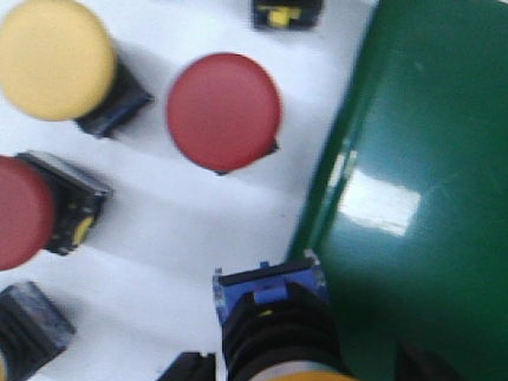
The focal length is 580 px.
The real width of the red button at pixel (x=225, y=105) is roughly 3.7 cm.
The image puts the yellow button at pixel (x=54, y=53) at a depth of 18.3 cm.
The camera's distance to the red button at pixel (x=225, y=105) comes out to 18.9 cm.
